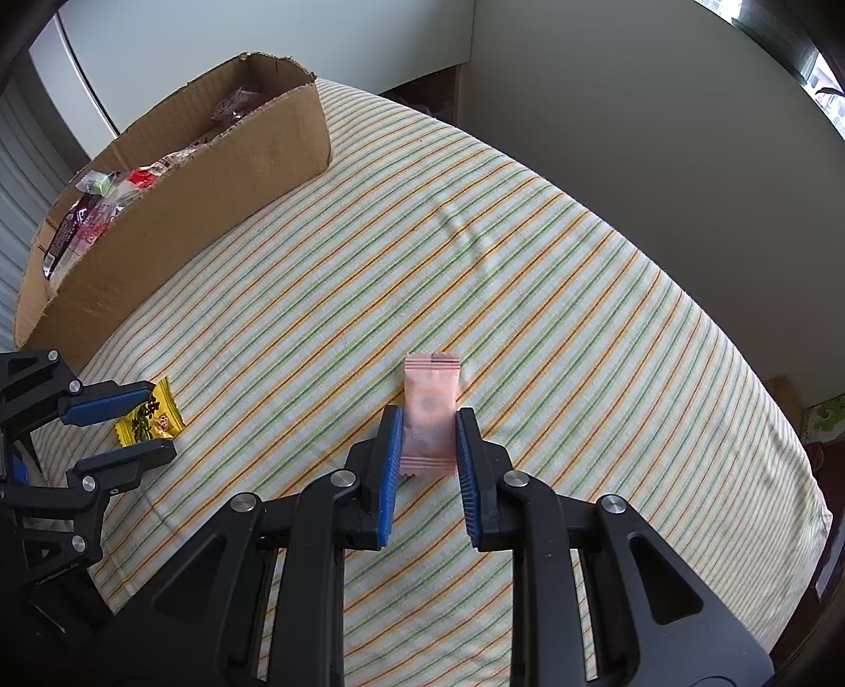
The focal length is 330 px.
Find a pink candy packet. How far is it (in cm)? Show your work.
Pixel: (431, 415)
Edge pixels: (427, 476), (432, 353)
Size in pixels = √((432 - 427)² + (476 - 353)²) = 123 px
Real size ≈ 4.9 cm
Depth = focal length · real size / size in pixels = 330 · 4.9 / 123 = 13.1 cm
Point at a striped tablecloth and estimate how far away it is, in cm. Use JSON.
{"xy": [528, 265], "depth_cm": 15.4}
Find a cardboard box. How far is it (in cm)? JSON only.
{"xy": [212, 196], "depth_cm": 13.4}
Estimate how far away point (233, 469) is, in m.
0.118
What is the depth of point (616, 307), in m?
0.146
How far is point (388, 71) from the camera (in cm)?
41.5
